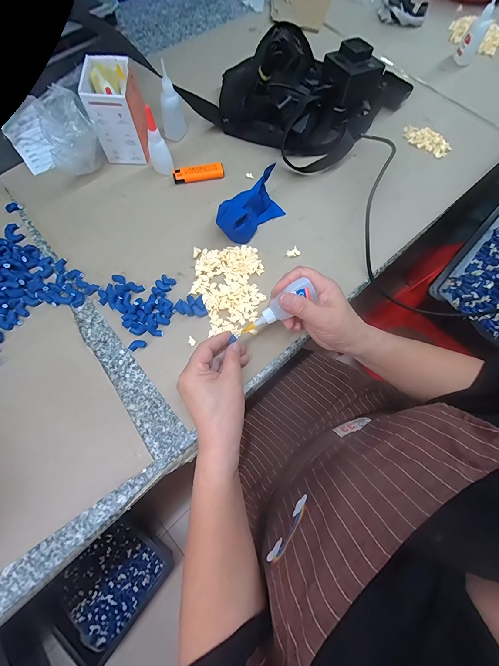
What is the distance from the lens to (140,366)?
0.340 meters

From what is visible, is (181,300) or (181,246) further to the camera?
(181,246)

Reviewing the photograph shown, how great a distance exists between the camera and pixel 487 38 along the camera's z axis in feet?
2.009

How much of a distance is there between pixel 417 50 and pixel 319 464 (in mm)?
936

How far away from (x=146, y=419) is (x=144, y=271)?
200mm

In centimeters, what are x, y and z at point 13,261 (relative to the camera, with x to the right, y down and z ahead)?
(-31.6, -9.5, 36.8)

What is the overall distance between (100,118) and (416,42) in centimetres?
75.1

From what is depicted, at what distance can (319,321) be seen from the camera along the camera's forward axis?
0.290m

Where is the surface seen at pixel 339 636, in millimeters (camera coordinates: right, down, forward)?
(52, 176, 160)

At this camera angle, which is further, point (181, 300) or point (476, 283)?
point (476, 283)

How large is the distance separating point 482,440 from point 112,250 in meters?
0.457

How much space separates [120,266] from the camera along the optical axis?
386 millimetres

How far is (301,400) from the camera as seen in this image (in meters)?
0.430

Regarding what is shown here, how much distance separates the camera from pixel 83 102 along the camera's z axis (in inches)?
14.69

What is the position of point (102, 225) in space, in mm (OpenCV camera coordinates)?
(-216, -159, 406)

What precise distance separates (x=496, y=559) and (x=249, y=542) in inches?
8.04

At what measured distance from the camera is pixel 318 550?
20.4cm

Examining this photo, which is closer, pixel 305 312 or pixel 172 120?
pixel 305 312

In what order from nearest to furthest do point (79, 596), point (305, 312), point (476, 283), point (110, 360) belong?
point (305, 312), point (110, 360), point (476, 283), point (79, 596)

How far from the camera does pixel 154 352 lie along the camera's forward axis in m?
0.346

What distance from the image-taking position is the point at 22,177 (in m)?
0.439

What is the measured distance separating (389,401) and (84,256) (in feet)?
1.633

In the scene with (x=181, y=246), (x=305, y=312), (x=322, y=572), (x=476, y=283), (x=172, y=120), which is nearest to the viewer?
(x=322, y=572)
